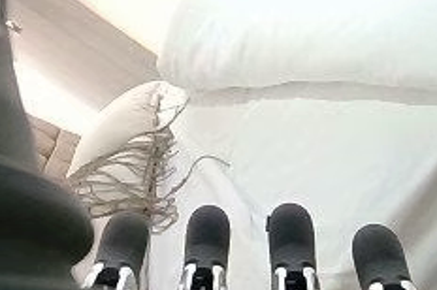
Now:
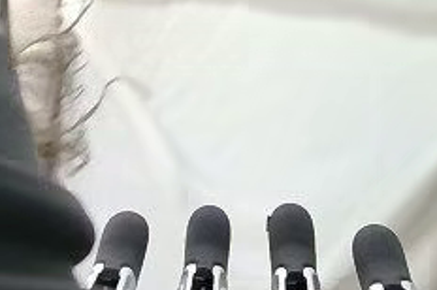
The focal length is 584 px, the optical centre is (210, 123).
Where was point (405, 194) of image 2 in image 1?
[397, 207]
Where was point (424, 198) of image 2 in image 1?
[412, 212]
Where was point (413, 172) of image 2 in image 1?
[403, 193]
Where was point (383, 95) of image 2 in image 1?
[387, 145]
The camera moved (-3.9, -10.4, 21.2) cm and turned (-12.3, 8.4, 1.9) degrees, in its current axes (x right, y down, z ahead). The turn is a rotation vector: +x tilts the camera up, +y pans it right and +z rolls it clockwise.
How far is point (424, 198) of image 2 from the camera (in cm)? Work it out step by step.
In image 1: (412, 212)
Lens distortion: small
With the camera's turn undone = (412, 212) rotated by (12.3, -8.4, -1.9) degrees = (319, 80)
Parallax in y = 80 − 198 = -118 px
Pixels from centre = 80 − 123 = -43 px
Depth = (focal length × move down − pixels from centre × move ahead) / parallax = (584 × (-10.4) − (-43) × 21.2) / (-118) = (-6073.6 − (-911.6)) / (-118) = -5162 / (-118) = 43.7 cm
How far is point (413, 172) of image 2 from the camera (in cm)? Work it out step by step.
In image 1: (403, 193)
Lens distortion: small
With the camera's turn undone = (403, 193) rotated by (12.3, -8.4, -1.9) degrees = (311, 62)
Parallax in y = 62 − 172 = -110 px
Pixels from centre = 62 − 123 = -61 px
Depth = (focal length × move down − pixels from centre × move ahead) / parallax = (584 × (-10.4) − (-61) × 21.2) / (-110) = (-6073.6 − (-1293.2)) / (-110) = -4780.4 / (-110) = 43.5 cm
